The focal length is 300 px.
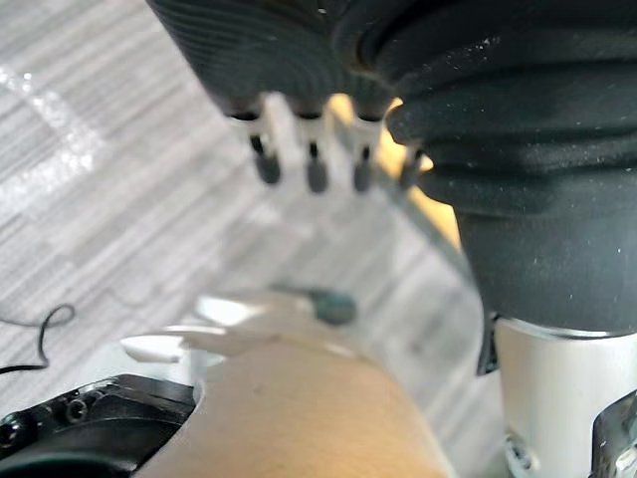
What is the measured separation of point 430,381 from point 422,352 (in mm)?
59

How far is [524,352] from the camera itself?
0.068 m

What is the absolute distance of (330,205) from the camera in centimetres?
58.7

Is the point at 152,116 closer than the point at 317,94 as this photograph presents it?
No

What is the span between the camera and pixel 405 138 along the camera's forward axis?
0.067 meters

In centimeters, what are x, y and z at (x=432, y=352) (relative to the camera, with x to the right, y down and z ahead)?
(20.9, 20.4, 59.6)

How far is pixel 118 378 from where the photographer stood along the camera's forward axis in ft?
0.401

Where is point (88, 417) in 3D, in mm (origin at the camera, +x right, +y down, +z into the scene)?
(-88, 62, 110)

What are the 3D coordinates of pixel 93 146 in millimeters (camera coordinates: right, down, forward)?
(-404, -177, 519)

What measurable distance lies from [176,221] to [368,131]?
48.7 cm

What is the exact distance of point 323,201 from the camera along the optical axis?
0.585m

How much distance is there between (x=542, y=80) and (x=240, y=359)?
12.6 centimetres

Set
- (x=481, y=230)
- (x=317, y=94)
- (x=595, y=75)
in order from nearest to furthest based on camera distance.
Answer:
(x=595, y=75) → (x=481, y=230) → (x=317, y=94)

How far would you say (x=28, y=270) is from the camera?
47.8 centimetres

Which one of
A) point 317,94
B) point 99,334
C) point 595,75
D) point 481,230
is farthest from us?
point 99,334

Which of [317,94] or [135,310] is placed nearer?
[317,94]

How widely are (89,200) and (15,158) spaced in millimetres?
134

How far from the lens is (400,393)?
0.127m

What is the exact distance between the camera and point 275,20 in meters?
0.060

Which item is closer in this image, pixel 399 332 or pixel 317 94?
pixel 317 94

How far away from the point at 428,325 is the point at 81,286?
0.622m

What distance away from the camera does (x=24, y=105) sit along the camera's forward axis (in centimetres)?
50.3

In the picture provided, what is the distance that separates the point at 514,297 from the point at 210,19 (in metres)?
0.087
